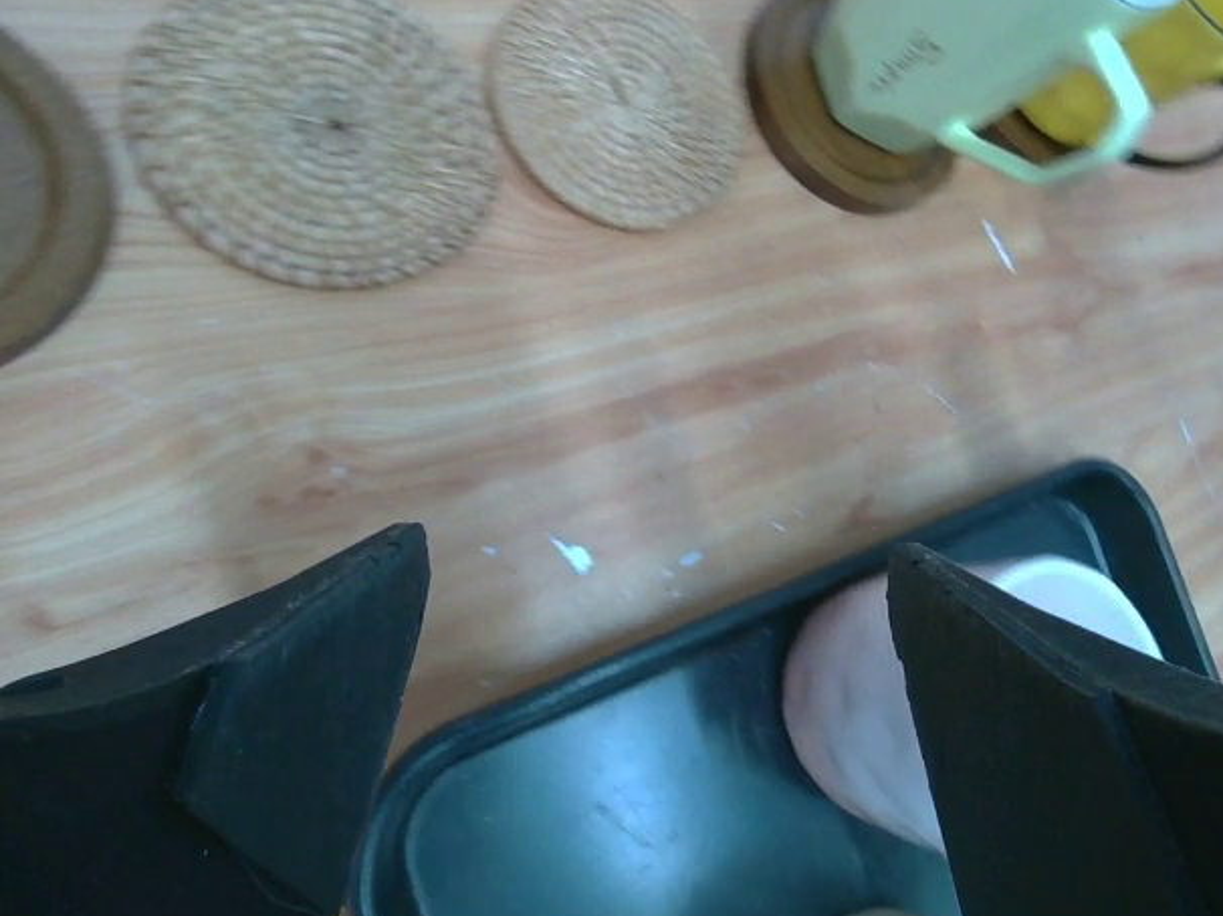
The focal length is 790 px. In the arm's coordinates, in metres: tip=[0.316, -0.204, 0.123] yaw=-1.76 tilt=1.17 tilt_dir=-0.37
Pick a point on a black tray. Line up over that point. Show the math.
Black tray: at (634, 793)
Going straight down, the gripper lands at: (519, 593)
Gap right in the image ≈ 0.041 m
Gap up in the image ≈ -0.061 m
Image right, in the arm's axes = (cos(yaw), sin(yaw)) = (cos(-1.76), sin(-1.76)) = (-0.188, -0.982)
Image up, in the arm's axes = (-sin(yaw), cos(yaw)) = (0.982, -0.188)
Move = gap right × image right + gap up × image up = 0.041 × (-0.188, -0.982) + (-0.061) × (0.982, -0.188) = (-0.068, -0.029) m
Target = tip + move = (0.316, -0.204) + (-0.068, -0.029) = (0.248, -0.233) m
Length of the move = √((-0.068)² + (-0.029)²) = 0.074 m
Lined up to begin with (within 0.02 m)? 0.074 ≥ 0.02, so no
